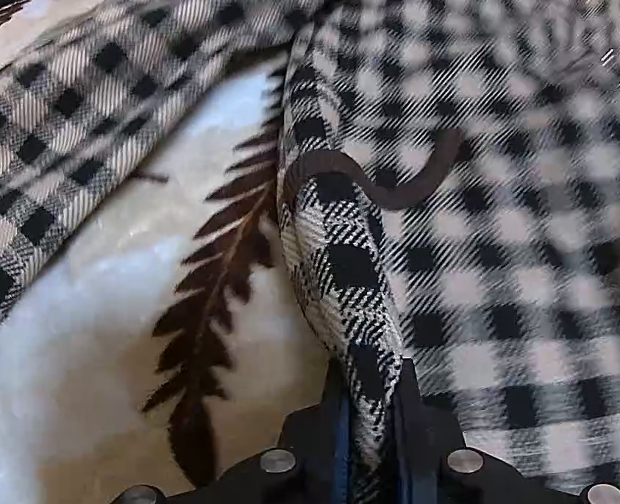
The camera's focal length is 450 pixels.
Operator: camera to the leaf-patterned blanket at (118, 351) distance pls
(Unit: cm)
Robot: 14.3
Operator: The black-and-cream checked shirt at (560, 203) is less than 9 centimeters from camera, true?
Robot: No.
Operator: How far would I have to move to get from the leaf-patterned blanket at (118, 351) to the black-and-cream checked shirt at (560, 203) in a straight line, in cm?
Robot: 18.1
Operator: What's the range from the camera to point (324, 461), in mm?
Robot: 81
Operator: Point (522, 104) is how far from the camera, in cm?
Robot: 19.9
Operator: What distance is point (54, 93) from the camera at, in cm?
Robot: 17.2
